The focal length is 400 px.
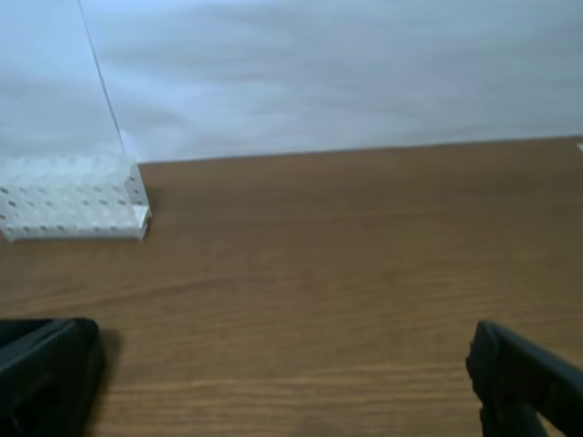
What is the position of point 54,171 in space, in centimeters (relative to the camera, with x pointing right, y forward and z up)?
(-27.1, 44.1, 5.3)

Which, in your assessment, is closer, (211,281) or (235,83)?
(211,281)

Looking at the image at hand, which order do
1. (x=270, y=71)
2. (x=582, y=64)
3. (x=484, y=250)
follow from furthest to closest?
(x=582, y=64) > (x=270, y=71) > (x=484, y=250)

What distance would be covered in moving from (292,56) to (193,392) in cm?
43.7

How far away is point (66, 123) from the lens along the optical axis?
576 mm

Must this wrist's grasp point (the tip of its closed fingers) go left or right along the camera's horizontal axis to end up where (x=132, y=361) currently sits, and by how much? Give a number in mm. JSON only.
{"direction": "left", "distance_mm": 145}

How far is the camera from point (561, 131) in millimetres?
668

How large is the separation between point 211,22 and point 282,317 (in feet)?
1.251

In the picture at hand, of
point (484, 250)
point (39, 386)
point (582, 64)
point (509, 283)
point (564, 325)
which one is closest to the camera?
point (39, 386)

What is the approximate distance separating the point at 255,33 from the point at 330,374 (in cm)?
42.8

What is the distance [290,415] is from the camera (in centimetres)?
32.4

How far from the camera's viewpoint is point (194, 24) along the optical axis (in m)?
0.509

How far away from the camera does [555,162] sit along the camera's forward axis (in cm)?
61.4

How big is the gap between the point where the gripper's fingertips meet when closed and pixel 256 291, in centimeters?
33.4

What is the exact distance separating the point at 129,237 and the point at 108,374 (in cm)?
18.5

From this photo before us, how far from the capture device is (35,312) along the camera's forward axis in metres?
0.405

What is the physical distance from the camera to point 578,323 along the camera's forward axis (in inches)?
15.45

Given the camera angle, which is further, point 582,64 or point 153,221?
point 582,64

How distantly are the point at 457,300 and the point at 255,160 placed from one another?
1.181 ft

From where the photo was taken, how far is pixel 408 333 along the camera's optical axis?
1.262ft

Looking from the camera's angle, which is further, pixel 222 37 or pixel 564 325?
pixel 222 37

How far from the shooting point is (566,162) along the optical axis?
61.4 cm

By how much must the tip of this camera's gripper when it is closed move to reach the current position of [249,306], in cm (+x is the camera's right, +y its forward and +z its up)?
(-4.1, 31.4, -6.2)

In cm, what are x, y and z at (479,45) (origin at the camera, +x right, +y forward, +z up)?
(26.2, 56.2, 24.2)

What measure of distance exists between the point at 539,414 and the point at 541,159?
26.07 inches

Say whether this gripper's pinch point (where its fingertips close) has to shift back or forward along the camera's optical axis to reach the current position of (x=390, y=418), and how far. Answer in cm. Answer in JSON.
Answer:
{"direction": "forward", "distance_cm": 22.5}

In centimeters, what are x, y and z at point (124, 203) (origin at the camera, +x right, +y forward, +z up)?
(-19.5, 45.6, 1.8)
